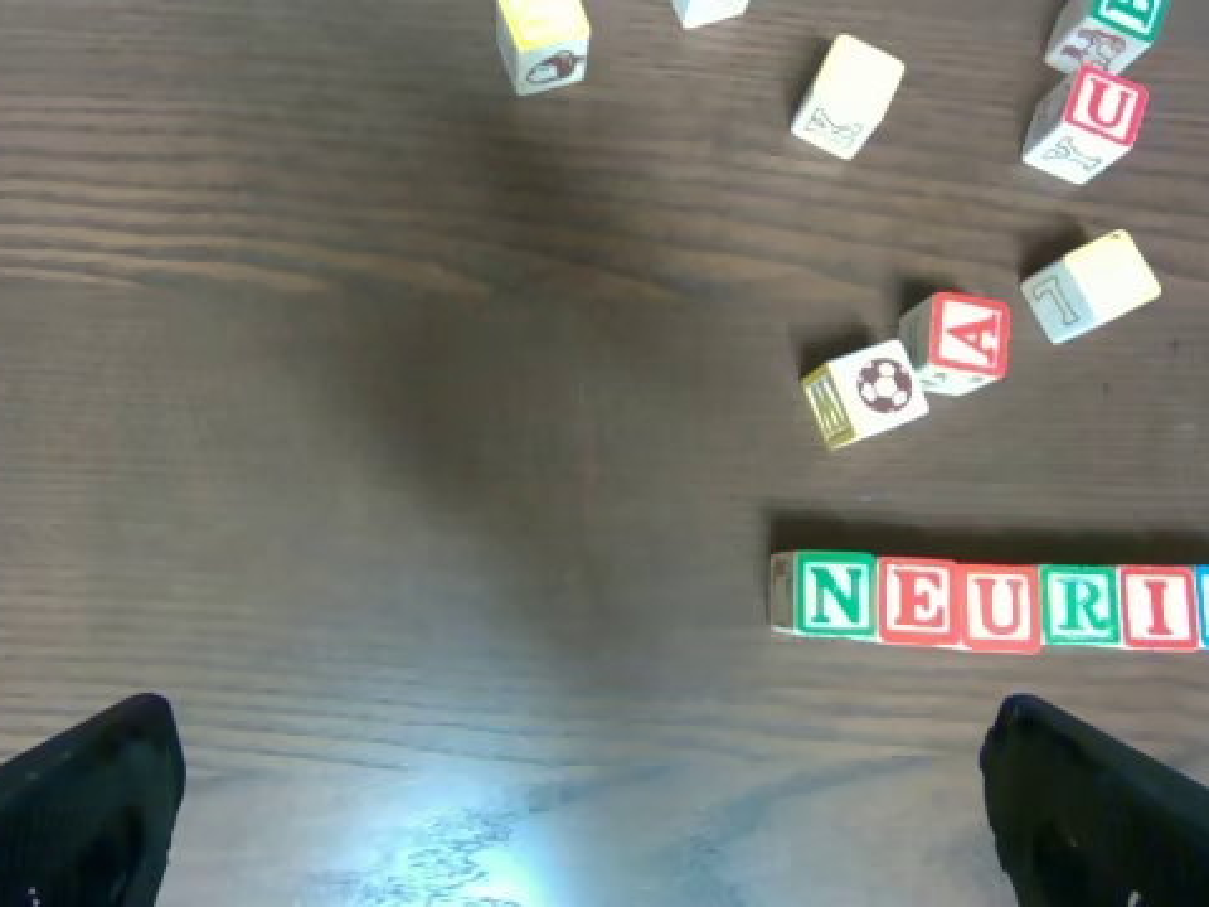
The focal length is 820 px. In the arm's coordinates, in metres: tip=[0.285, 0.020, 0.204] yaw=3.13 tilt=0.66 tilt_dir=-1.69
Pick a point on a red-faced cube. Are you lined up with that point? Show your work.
Red-faced cube: at (958, 326)
Where the gripper would land if lowered vertically: (524, 657)
Gap right in the image ≈ 0.158 m
Gap up in the image ≈ 0.123 m
Image right, in the arm's axes = (cos(yaw), sin(yaw)) = (cos(3.13), sin(3.13)) = (-1.000, 0.012)
Image up, in the arm's axes = (-sin(yaw), cos(yaw)) = (-0.012, -1.000)
Move = gap right × image right + gap up × image up = 0.158 × (-1.000, 0.012) + 0.123 × (-0.012, -1.000) = (-0.159, -0.121) m
Goal = tip + move = (0.285, 0.020) + (-0.159, -0.121) = (0.126, -0.101) m
Length of the move = √((-0.159)² + (-0.121)²) = 0.200 m
Lined up (within 0.02 m)? 0.200 ≥ 0.02, so no
